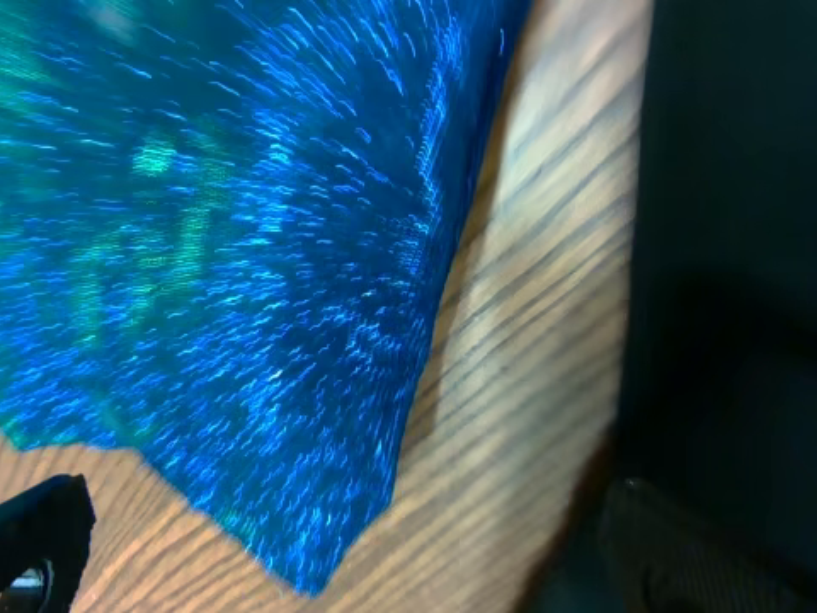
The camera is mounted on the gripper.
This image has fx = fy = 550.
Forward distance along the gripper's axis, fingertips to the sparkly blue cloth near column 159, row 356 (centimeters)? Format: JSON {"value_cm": 11.3}
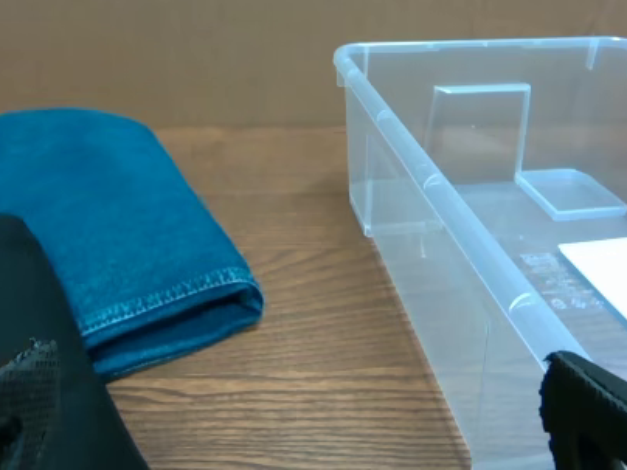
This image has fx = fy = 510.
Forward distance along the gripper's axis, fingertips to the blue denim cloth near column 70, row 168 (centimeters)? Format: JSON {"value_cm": 29.9}
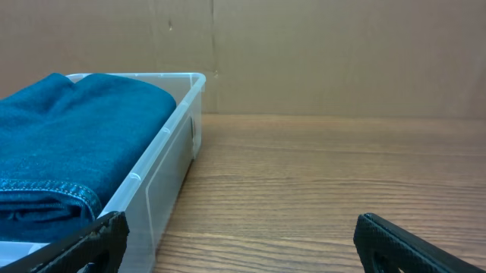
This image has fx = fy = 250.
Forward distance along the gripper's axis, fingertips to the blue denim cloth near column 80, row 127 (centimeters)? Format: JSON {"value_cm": 19.4}
